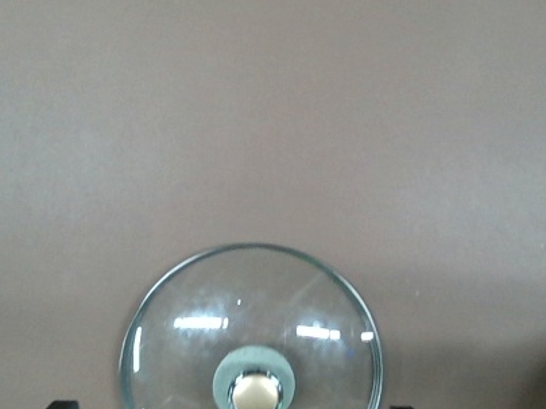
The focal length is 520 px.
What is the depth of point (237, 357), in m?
0.447
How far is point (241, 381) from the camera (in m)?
0.424
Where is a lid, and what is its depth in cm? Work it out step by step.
Position in the image: (248, 298)
Opposite edges: (120, 373), (383, 373)
Size in the image = 383 − 120 = 263 px
Real size ≈ 24.2 cm
Depth = focal length × real size ÷ size in the image = 520 × 24.2 ÷ 263 = 47.8 cm
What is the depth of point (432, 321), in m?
0.492
